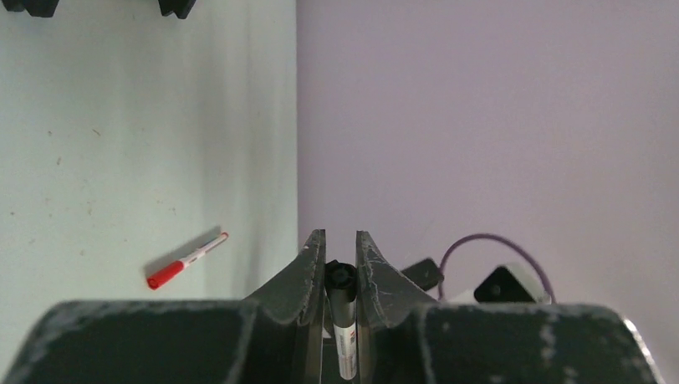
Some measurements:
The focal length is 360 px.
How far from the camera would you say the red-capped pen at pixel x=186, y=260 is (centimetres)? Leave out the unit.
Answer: 35.2
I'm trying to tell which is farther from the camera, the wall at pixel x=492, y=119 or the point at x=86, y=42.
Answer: wall at pixel x=492, y=119
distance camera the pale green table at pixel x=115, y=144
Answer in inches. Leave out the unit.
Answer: 10.9
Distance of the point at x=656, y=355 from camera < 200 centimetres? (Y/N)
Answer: Y.
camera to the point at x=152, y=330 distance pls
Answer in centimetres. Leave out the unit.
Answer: 3.3
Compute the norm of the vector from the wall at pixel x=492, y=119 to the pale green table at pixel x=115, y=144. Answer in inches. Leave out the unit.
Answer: 29.1
